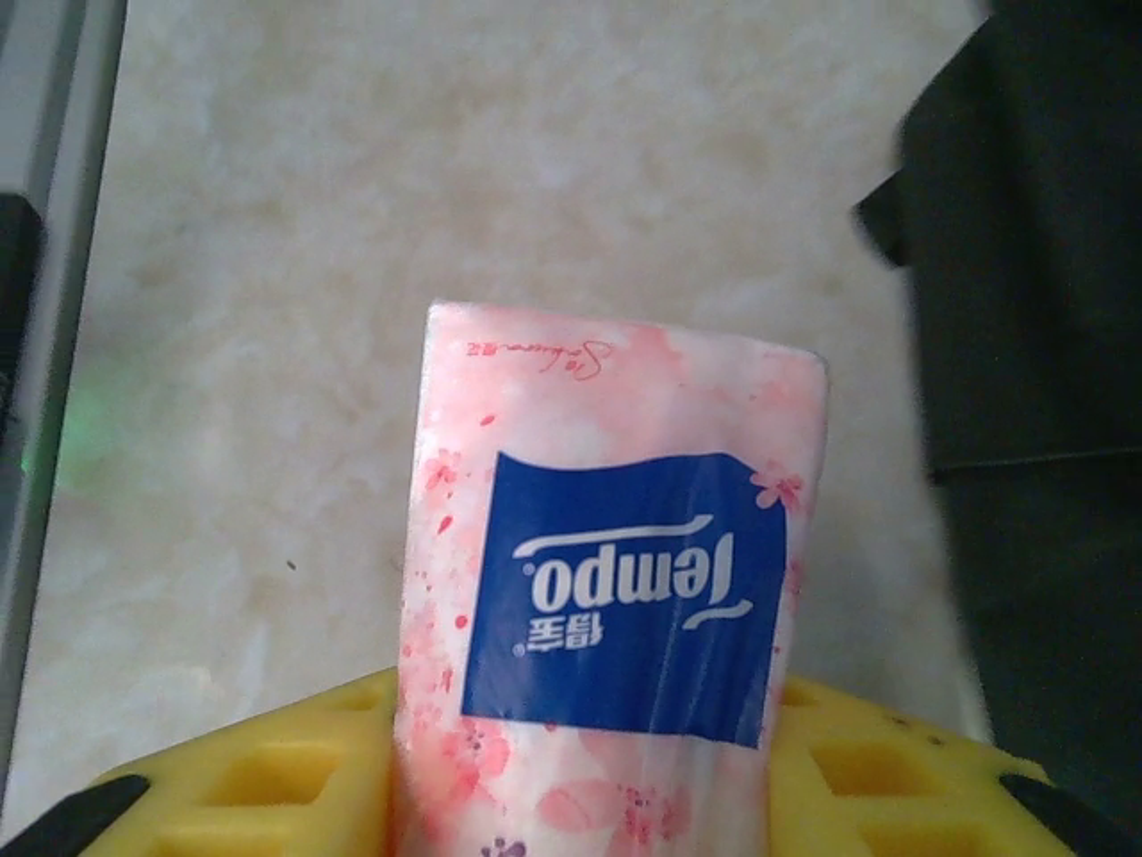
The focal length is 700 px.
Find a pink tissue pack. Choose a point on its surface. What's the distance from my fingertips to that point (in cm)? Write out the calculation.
Where the fingertips would meet: at (576, 701), depth: about 9.3 cm
Pink tissue pack: at (616, 472), depth: about 6.7 cm
Ahead = object depth - fingertip depth = 6.7 - 9.3 = -2.6 cm
Right of the fingertips: about 0.4 cm
Down from the fingertips: about -3.2 cm
Distance = sqrt(ahead^2 + right^2 + down^2) = sqrt((-2.6)^2 + 0.4^2 + (-3.2)^2) = 4.1 cm
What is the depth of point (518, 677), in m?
0.064
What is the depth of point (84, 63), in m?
0.301
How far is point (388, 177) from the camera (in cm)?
28.4
